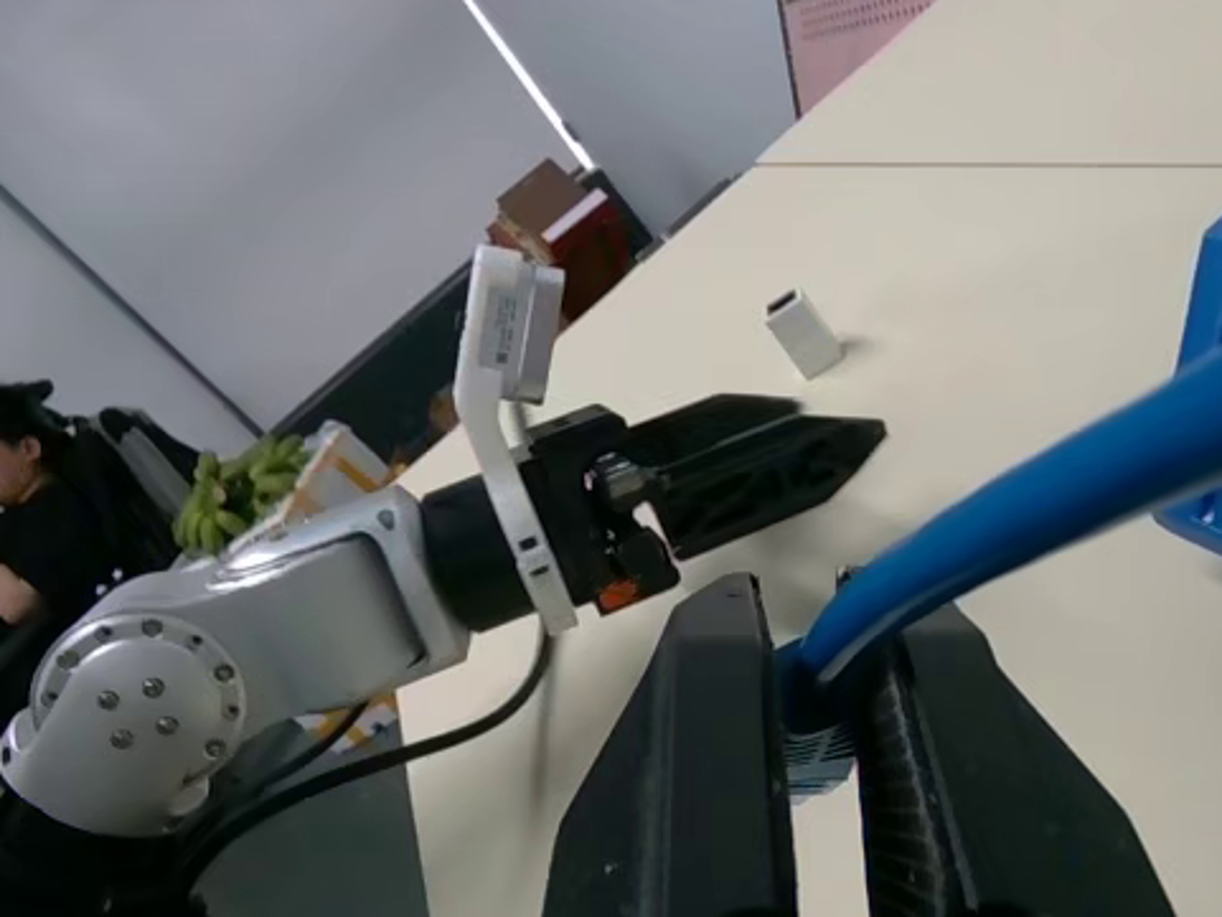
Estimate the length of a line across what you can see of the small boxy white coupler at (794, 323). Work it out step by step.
True span ≈ 3.8 cm
Endpoints: (775, 298), (829, 369)
Span in pixels = √((829 - 775)² + (369 - 298)²) = 89 px
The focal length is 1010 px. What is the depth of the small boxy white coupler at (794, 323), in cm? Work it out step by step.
Depth = focal length · true span / span in pixels = 1010 · 3.8 / 89 = 43.1 cm
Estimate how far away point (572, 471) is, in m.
0.294
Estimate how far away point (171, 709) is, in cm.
26.8
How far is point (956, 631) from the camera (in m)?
0.079
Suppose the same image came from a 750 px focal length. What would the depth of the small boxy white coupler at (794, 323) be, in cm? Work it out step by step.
Depth = focal length · true span / span in pixels = 750 · 3.8 / 89 = 32.0 cm
